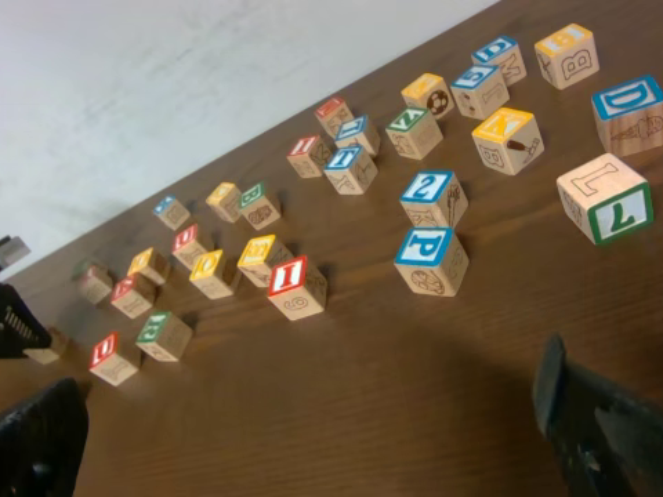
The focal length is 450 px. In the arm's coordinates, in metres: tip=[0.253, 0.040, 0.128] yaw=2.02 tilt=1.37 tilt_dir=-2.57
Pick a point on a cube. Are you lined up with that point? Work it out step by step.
Cube: at (433, 257)
Spot straight below the gripper: below the picture
Error right in the picture ≈ 0.021 m
Error up in the picture ≈ 0.145 m
Picture right, in the arm's axes = (cos(yaw), sin(yaw)) = (cos(2.02), sin(2.02)) = (-0.434, 0.901)
Picture up, in the arm's axes = (-sin(yaw), cos(yaw)) = (-0.901, -0.434)
Move = error right × picture right + error up × picture up = 0.021 × (-0.434, 0.901) + 0.145 × (-0.901, -0.434) = (-0.140, -0.044) m
New position = tip + move = (0.253, 0.040) + (-0.140, -0.044) = (0.113, -0.004) m
Length of the move = √((-0.140)² + (-0.044)²) = 0.147 m
Lined up (within 0.02 m)? 0.147 ≥ 0.02, so no
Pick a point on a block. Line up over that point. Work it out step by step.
Block: at (604, 191)
Spot straight below the gripper: below the picture
Error right in the picture ≈ 0.112 m
Error up in the picture ≈ 0.140 m
Picture right, in the arm's axes = (cos(yaw), sin(yaw)) = (cos(2.02), sin(2.02)) = (-0.434, 0.901)
Picture up, in the arm's axes = (-sin(yaw), cos(yaw)) = (-0.901, -0.434)
Move = error right × picture right + error up × picture up = 0.112 × (-0.434, 0.901) + 0.140 × (-0.901, -0.434) = (-0.175, 0.040) m
New position = tip + move = (0.253, 0.040) + (-0.175, 0.040) = (0.078, 0.080) m
Length of the move = √((-0.175)² + 0.040²) = 0.180 m
Lined up to begin with (within 0.02 m)? 0.180 ≥ 0.02, so no
